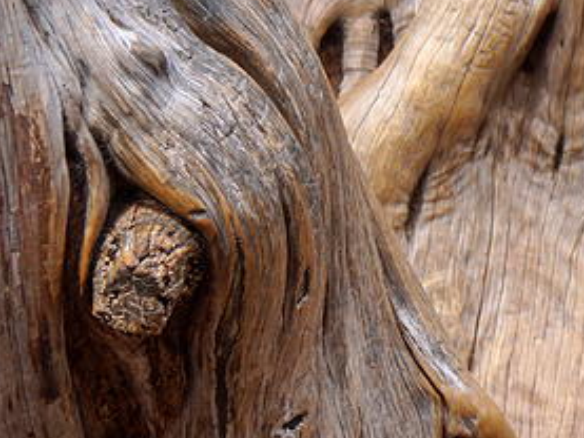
Q: How far back from the lens is the round knot? Reply in plain English.
A: It's roughly 94.1 cm from the lens.
Q: How far back from the lens is the point at (401, 392)? Reply in plain English.
A: It's roughly 107.6 cm from the lens.
Q: How far back from the lens is the point at (108, 375)? Reply in plain English.
A: It's roughly 97.5 cm from the lens.
Q: How far back from the lens is the point at (98, 34)? Reply in plain English.
A: It's roughly 95.4 cm from the lens.
